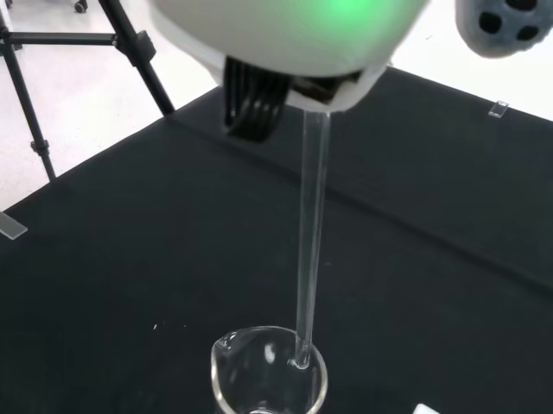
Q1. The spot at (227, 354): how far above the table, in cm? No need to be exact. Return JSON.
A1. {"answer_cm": 9}

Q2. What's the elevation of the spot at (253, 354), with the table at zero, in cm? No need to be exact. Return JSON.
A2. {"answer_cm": 8}

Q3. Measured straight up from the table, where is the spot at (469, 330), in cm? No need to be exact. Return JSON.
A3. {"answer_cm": 0}

